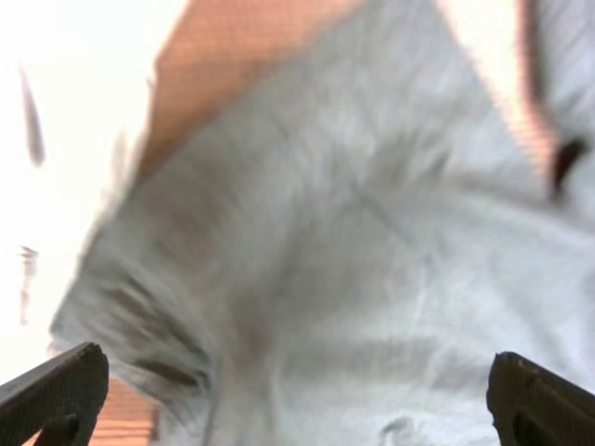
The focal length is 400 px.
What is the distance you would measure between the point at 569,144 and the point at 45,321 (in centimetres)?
28.4

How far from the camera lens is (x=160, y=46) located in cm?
19.7

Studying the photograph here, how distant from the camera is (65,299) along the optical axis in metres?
0.214

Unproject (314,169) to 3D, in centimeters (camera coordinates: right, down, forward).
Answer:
(0.9, -2.8, 21.1)

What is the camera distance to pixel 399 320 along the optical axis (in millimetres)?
228

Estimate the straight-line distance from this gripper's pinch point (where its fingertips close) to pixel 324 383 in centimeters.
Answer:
16.0

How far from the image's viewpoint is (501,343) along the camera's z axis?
228mm

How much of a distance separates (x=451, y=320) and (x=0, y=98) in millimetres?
246

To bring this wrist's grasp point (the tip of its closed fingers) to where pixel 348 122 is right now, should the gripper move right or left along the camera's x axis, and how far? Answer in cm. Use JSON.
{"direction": "right", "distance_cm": 2.6}

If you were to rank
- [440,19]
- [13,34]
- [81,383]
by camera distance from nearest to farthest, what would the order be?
[81,383] → [13,34] → [440,19]

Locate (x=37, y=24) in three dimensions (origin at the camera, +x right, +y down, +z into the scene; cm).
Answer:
(-11.1, -8.5, 17.1)

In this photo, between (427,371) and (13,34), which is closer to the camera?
(13,34)

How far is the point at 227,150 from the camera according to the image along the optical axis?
0.211m

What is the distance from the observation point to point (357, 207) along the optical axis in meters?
0.214

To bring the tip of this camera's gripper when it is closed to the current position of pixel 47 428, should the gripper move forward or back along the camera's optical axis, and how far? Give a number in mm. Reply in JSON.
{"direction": "back", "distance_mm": 17}

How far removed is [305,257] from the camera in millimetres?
223

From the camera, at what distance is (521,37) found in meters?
0.190

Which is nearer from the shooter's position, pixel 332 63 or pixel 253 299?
pixel 332 63

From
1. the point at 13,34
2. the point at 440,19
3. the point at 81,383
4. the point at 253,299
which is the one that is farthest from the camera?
the point at 253,299

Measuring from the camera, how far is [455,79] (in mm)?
196

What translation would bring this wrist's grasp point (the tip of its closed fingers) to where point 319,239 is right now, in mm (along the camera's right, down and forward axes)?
(12, -25, 125)

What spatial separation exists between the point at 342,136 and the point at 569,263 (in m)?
0.141

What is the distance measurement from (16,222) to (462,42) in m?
0.230

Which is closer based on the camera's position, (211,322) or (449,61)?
(449,61)

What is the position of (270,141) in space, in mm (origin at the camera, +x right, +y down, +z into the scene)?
(-14, -42, 209)

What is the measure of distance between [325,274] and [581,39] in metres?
0.170

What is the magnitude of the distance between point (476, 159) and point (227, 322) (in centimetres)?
16.3
